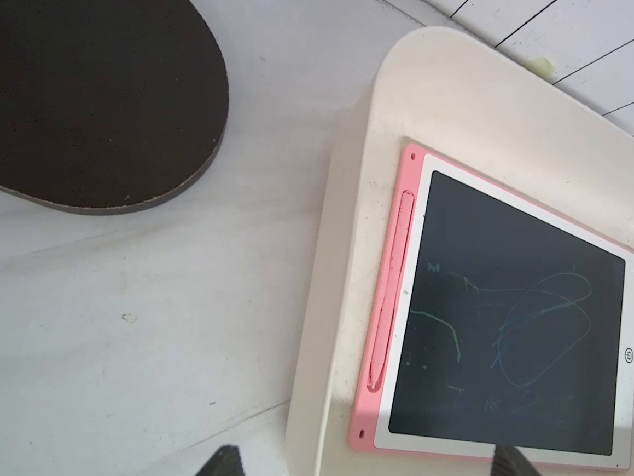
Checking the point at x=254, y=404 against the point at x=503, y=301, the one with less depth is the point at x=254, y=404.
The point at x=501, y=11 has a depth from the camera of 281mm.
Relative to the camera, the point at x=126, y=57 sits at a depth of 189mm.
